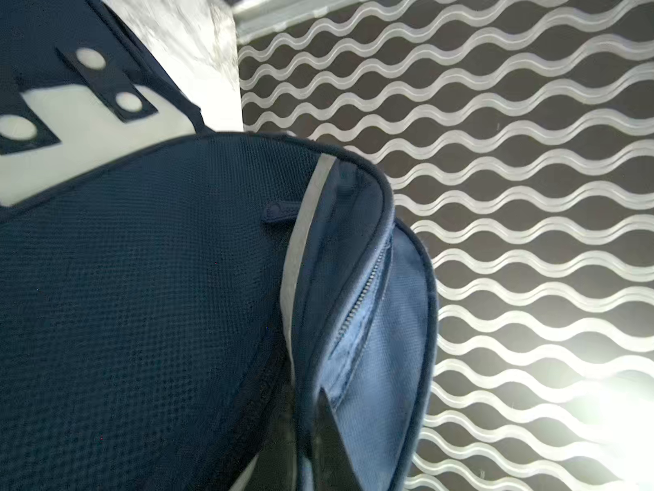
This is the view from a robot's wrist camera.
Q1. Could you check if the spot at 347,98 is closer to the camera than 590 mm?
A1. yes

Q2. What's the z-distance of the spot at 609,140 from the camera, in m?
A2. 0.359 m

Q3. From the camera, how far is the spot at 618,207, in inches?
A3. 14.3 in

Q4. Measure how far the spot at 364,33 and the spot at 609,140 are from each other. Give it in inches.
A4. 14.0 in

